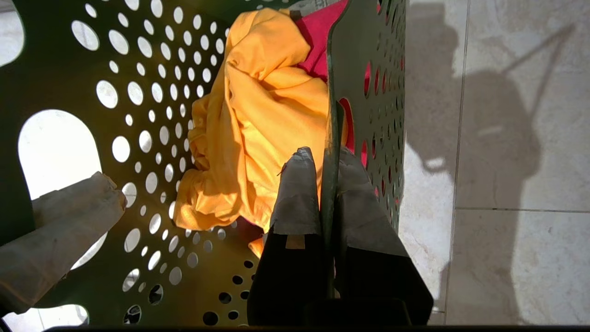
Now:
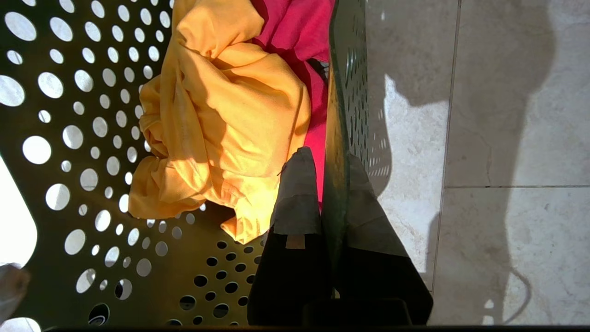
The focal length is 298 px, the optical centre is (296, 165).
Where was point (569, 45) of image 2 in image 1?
[557, 88]
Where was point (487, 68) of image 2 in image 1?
[490, 105]
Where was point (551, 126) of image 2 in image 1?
[548, 155]
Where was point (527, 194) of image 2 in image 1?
[531, 218]
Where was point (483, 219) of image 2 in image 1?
[491, 240]
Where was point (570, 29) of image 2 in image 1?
[557, 76]
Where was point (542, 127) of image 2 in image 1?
[540, 156]
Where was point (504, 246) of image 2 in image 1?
[513, 268]
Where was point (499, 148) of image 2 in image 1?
[504, 174]
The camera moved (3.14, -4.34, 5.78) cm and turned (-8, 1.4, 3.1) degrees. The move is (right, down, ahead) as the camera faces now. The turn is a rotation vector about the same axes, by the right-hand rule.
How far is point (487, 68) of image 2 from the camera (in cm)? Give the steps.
Same point in image 1: (490, 105)
Lens distortion: small
With the camera's turn undone = (490, 105) rotated by (8, -1.4, -3.1) degrees = (483, 51)
Shift in y = 51 - 68 = -17 px
Pixels from centre = 51 - 165 = -114 px
Depth = (focal length · move down - pixels from centre · move ahead) / shift = (298 · (-4.34) - (-114) · 5.78) / (-17) = (-1293.32 - (-658.92)) / (-17) = -634.4 / (-17) = 37.3 cm
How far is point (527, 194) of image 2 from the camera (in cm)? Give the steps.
Same point in image 1: (531, 218)
Lens distortion: small
With the camera's turn undone = (531, 218) rotated by (8, -1.4, -3.1) degrees = (518, 163)
Shift in y = 163 - 194 = -31 px
Pixels from centre = 163 - 165 = -2 px
Depth = (focal length · move down - pixels from centre · move ahead) / shift = (298 · (-4.34) - (-2) · 5.78) / (-31) = (-1293.32 - (-11.56)) / (-31) = -1281.76 / (-31) = 41.3 cm
